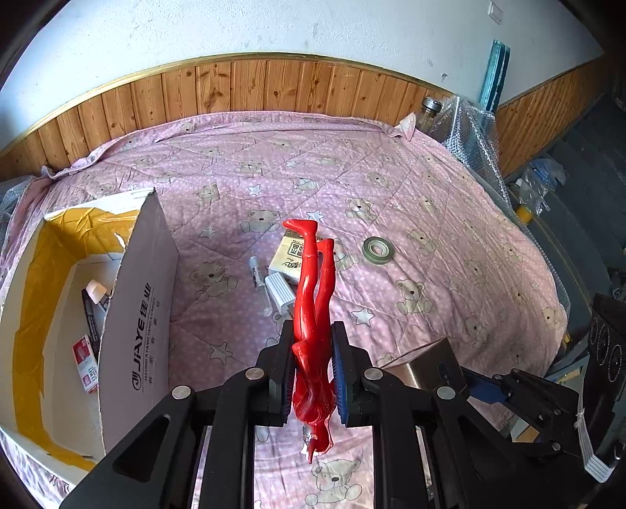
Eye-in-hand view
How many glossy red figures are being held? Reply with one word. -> One
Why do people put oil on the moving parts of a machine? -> Oil reduces friction between the parts, so they move smoothly and wear out more slowly.
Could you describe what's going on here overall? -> A black two-fingered gripper is holding a shiny red figure upside down above a pink quilted cover with a teddy bear and star pattern. An open white box with a few items inside stands on the left, and a few small objects lie on the cover. Behind it all is a wall with wood panelling below and a pale painted surface above.
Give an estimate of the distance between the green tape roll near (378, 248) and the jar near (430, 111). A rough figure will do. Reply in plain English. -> I get 60 centimetres.
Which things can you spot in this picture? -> I can see a shiny red figure in a black gripper, an open white box, a green ring-shaped roll, a small yellowish box, a white plug-like item with a cable, and bubble wrap.
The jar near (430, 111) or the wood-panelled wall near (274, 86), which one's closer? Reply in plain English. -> It's the wood-panelled wall.
